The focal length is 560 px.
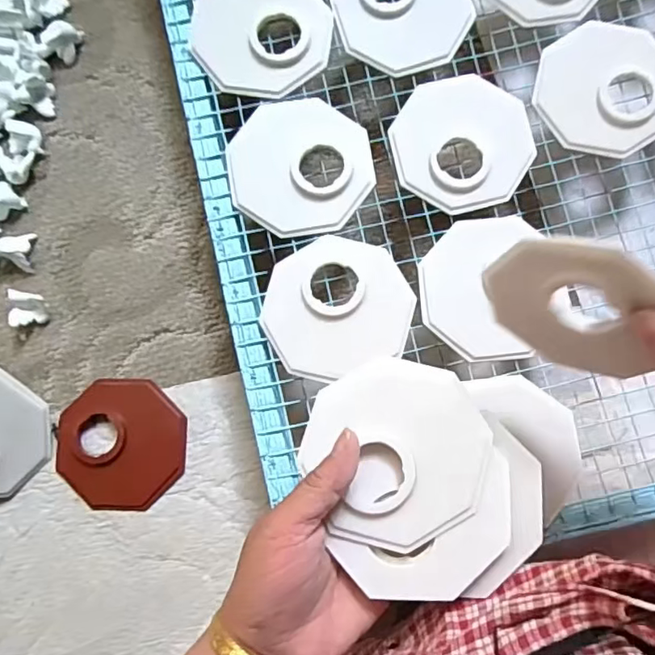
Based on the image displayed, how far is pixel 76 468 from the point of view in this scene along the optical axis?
1.512ft

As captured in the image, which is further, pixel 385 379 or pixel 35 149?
pixel 35 149

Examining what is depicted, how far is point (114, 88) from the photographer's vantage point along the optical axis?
0.527 m

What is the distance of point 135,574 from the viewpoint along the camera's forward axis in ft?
1.446

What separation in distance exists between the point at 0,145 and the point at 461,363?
42.3 cm

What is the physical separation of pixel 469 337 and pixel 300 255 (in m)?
0.132

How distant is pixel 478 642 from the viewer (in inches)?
9.59

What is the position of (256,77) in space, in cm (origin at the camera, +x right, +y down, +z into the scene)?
(-4.8, -18.0, 44.3)

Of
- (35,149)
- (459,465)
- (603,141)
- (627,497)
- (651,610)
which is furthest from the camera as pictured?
(35,149)

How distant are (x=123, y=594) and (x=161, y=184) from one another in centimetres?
33.3

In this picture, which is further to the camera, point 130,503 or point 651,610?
point 130,503

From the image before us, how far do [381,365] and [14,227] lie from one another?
0.359 m

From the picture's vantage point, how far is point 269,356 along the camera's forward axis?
0.397 metres

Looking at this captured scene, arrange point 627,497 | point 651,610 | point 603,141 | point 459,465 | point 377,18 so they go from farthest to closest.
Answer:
1. point 377,18
2. point 603,141
3. point 627,497
4. point 459,465
5. point 651,610

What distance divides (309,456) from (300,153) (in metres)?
0.225

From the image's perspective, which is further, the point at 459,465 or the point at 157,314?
the point at 157,314

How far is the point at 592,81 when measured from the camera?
0.407 m

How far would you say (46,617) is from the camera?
444 millimetres

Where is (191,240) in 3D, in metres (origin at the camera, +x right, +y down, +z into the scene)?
(-0.109, -0.068, 0.489)

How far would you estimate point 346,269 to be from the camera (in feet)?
1.312

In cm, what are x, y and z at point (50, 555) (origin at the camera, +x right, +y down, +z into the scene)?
(-21.5, 18.2, 45.4)

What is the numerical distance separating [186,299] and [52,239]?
125mm

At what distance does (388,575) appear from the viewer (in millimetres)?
280
